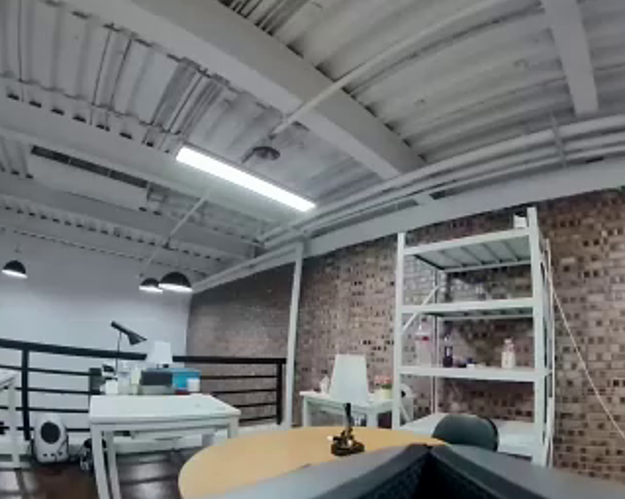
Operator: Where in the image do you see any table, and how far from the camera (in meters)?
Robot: [257, 456], 0.96 meters
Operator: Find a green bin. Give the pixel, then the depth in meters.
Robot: Not found.
